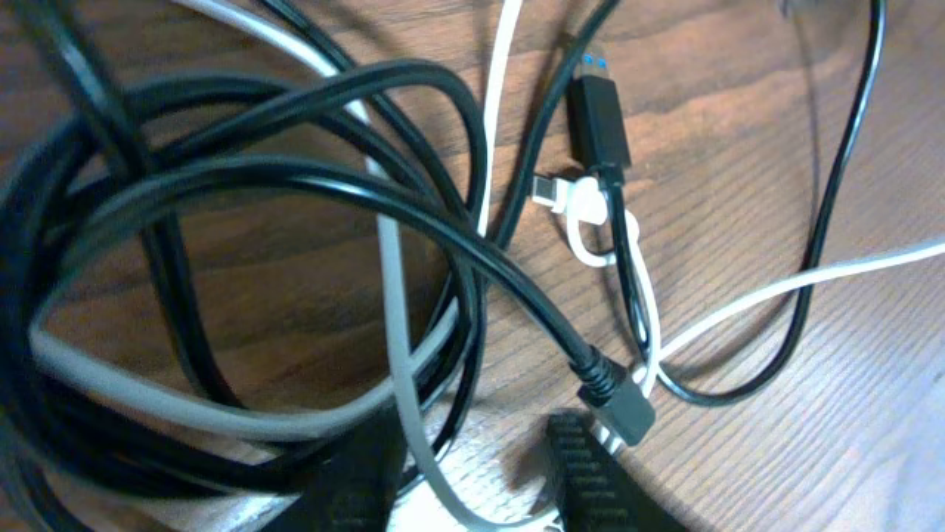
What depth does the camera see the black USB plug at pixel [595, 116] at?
14.0 centimetres

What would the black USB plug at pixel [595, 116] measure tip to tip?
3.9 centimetres

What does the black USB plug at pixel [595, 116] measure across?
1.6 centimetres

